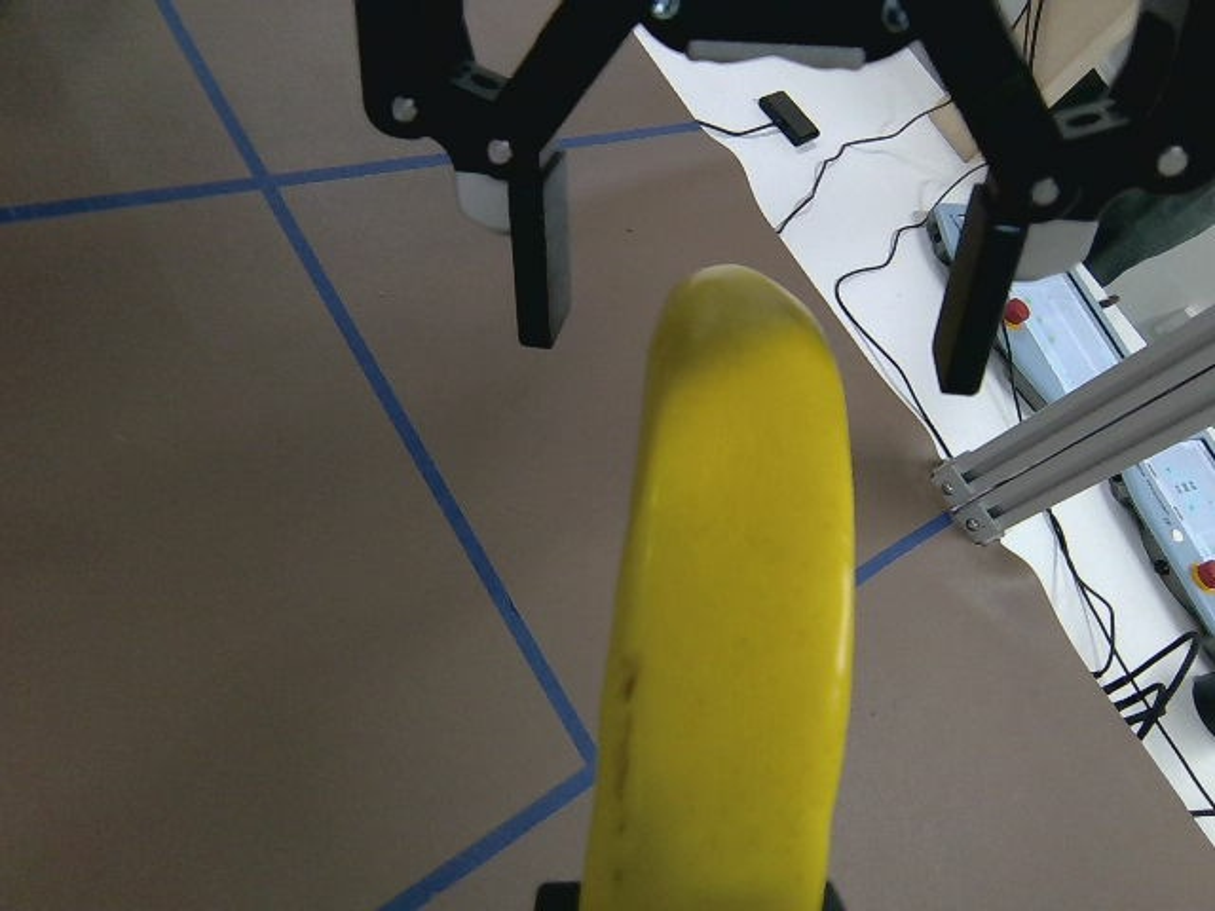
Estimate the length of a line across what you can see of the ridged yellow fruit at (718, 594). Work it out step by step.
True size ≈ 3.2 cm
Edge pixels: (620, 584), (850, 609)
Size in pixels = sqrt((850 - 620)^2 + (609 - 584)^2) = 231 px
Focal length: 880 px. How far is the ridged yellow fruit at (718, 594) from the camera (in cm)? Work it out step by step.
Distance = focal length * true size / size in pixels = 880 * 3.2 / 231 = 12.2 cm
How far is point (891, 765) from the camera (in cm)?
54.3
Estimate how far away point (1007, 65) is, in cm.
14.2
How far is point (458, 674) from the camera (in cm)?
44.9
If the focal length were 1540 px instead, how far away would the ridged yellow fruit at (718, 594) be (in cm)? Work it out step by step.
Distance = focal length * true size / size in pixels = 1540 * 3.2 / 231 = 21.3 cm
